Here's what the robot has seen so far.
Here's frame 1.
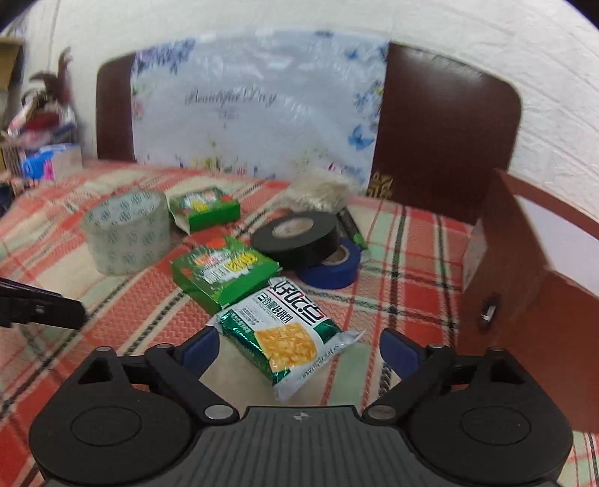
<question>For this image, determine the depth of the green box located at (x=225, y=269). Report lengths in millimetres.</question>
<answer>191 millimeters</answer>
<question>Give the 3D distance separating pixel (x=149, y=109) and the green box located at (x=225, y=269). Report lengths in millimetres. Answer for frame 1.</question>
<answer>445 millimeters</answer>
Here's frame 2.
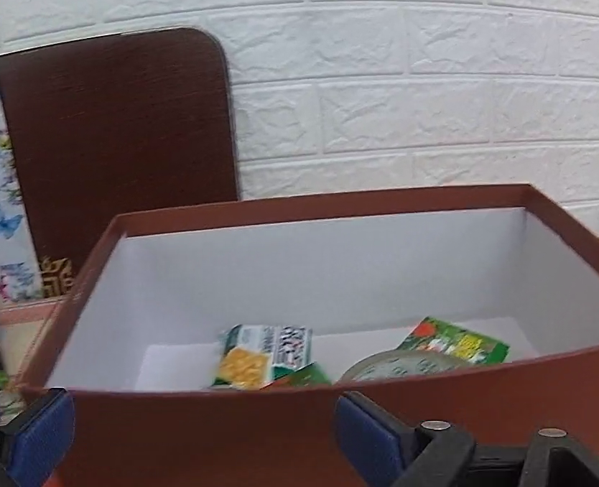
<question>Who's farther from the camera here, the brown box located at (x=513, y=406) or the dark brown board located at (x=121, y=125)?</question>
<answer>The dark brown board</answer>
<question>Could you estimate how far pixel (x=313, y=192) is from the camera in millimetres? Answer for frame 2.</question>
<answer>529 millimeters</answer>
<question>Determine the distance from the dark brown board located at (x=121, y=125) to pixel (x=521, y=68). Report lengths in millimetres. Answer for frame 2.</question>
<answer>422 millimeters</answer>
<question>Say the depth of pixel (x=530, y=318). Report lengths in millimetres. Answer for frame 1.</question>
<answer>90 millimeters</answer>
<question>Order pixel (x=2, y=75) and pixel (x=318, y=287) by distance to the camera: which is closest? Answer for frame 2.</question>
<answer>Pixel (x=318, y=287)</answer>
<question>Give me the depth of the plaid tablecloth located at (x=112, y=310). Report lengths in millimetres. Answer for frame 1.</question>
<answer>165 millimeters</answer>
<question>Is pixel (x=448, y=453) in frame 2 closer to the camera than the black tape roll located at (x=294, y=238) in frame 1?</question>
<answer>Yes</answer>
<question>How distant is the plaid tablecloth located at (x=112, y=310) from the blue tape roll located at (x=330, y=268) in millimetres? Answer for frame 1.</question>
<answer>169 millimeters</answer>
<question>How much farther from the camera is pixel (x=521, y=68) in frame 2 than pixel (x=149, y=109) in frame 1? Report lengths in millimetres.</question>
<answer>120 millimeters</answer>
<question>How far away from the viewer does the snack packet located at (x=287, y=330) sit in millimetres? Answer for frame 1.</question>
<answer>150 millimeters</answer>
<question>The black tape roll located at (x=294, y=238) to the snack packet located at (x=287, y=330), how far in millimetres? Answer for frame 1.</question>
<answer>86 millimeters</answer>
